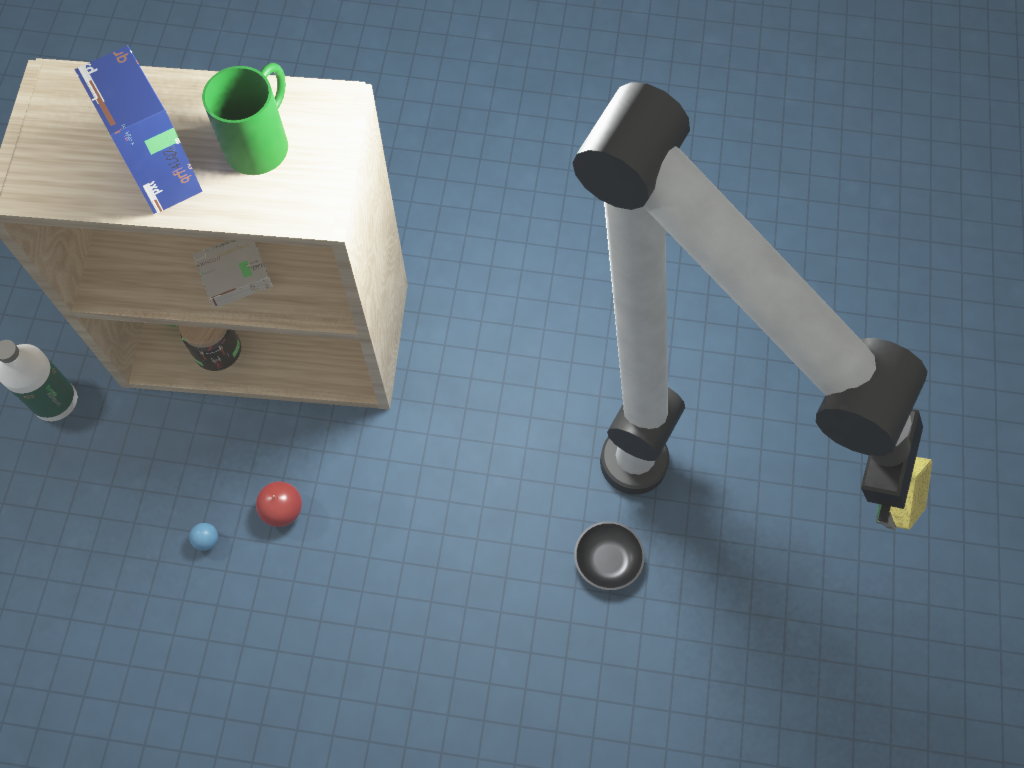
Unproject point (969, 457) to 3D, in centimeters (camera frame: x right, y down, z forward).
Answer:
(68.9, 11.1, 170.1)

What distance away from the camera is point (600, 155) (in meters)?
0.984

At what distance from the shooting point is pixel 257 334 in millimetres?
1765

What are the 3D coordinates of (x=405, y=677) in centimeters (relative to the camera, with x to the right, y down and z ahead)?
(-14.8, 40.9, 157.5)

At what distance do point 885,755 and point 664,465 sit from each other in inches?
19.45

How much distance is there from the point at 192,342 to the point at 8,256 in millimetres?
425

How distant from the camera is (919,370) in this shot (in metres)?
1.052

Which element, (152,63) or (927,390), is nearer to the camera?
(927,390)

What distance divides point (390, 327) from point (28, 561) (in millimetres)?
625

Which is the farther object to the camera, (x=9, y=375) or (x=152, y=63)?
(x=152, y=63)

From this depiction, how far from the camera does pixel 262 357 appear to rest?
175.0 cm

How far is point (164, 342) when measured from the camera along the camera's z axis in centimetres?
176.0

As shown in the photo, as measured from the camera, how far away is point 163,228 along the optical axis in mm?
1278

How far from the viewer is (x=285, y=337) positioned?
176.3cm

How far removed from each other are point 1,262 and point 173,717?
801 millimetres

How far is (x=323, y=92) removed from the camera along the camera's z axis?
1.349 m

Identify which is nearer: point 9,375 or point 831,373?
point 831,373
